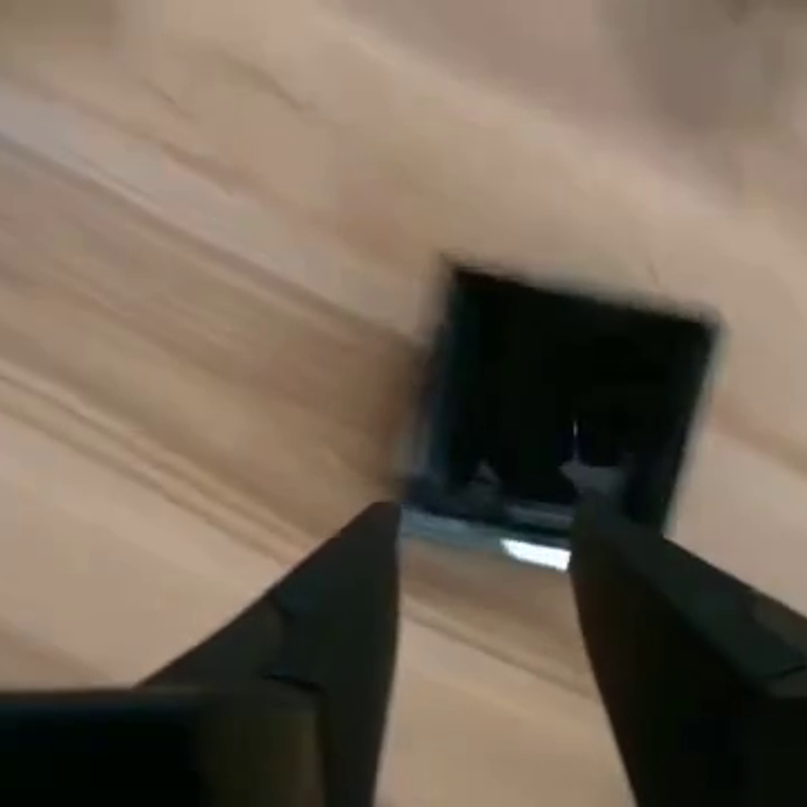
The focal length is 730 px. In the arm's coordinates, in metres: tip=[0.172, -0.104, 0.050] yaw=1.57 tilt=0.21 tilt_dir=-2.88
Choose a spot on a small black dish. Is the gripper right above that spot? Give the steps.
Small black dish: pixel (563, 370)
Spot straight below the gripper: (484, 439)
Gap right in the image ≈ 0.019 m
Gap up in the image ≈ 0.016 m
Image right, in the arm's axes = (cos(yaw), sin(yaw)) = (cos(1.57), sin(1.57)) = (0.001, 1.000)
Image up, in the arm's axes = (-sin(yaw), cos(yaw)) = (-1.000, 0.001)
Move = gap right * image right + gap up * image up = 0.019 * (0.001, 1.000) + 0.016 * (-1.000, 0.001) = (-0.016, 0.019) m
New position = tip + move = (0.172, -0.104) + (-0.016, 0.019) = (0.156, -0.085) m
Distance to move = sqrt((-0.016)^2 + 0.019^2) = 0.025 m
Lined up (within 0.02 m)? 0.025 >= 0.02, so no
